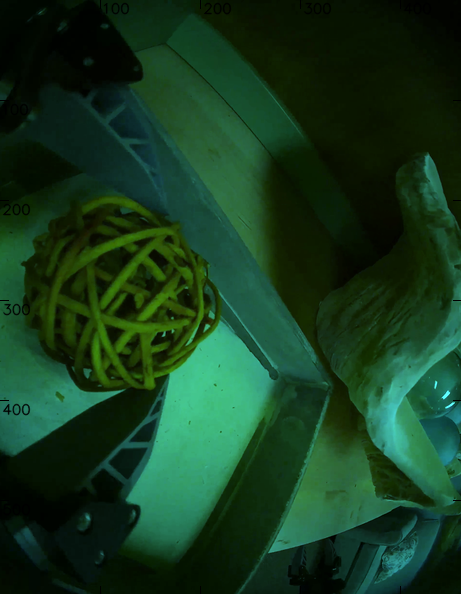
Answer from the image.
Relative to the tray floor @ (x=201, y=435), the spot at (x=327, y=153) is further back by 0.143m.
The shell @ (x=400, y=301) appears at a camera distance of 0.156m.
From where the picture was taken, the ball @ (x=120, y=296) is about 0.078m away.
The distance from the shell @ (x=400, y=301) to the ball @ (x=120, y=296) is 0.177m.
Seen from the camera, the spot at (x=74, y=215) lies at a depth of 0.072m.
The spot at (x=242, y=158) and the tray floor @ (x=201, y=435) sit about 0.285m from each other.
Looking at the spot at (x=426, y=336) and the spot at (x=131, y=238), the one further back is the spot at (x=426, y=336).
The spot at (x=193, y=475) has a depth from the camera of 0.148m.
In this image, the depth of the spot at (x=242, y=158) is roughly 0.265m.
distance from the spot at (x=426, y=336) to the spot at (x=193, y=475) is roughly 0.171m
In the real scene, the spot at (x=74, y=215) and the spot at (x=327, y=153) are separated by 0.344m, point to point.
